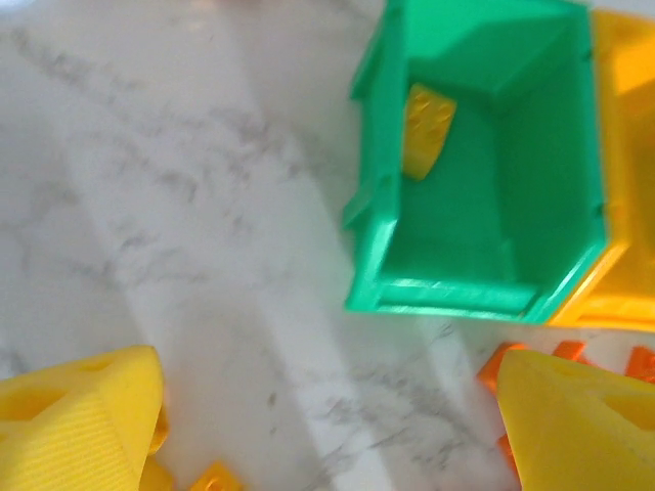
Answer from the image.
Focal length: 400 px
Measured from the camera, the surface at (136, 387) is 8.4 centimetres away.
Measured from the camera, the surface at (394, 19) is 19.8 centimetres away.
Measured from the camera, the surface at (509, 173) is 26.9 centimetres away.
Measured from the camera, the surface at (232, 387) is 22.4 centimetres away.
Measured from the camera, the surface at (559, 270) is 21.6 centimetres away.
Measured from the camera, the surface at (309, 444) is 22.6 centimetres away.
